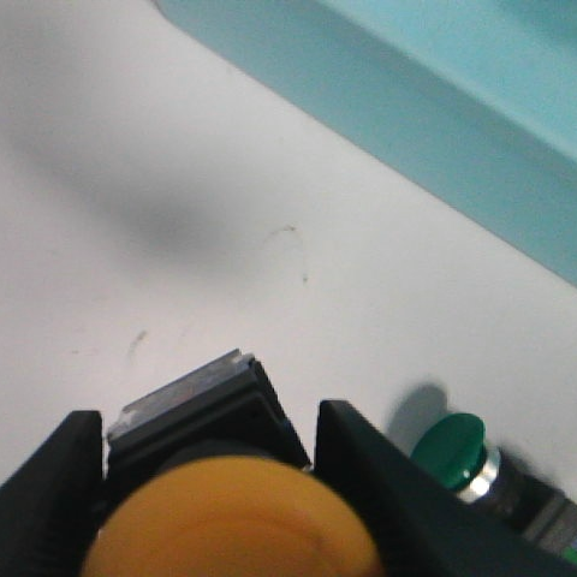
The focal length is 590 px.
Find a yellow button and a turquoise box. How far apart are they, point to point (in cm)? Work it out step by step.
Yellow button: at (219, 516), depth ≈ 7.2 cm
Turquoise box: at (481, 96), depth ≈ 15.9 cm
Gap in the image plane ≈ 10.2 cm
Depth gap = 15.9 − 7.2 = 8.7 cm
Straight-line distance = √(gap in the image plane² + depth gap²) = √(10.2² + 8.7²) = 13.4 cm
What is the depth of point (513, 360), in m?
0.248
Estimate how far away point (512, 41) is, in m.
0.258
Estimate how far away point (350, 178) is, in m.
0.258
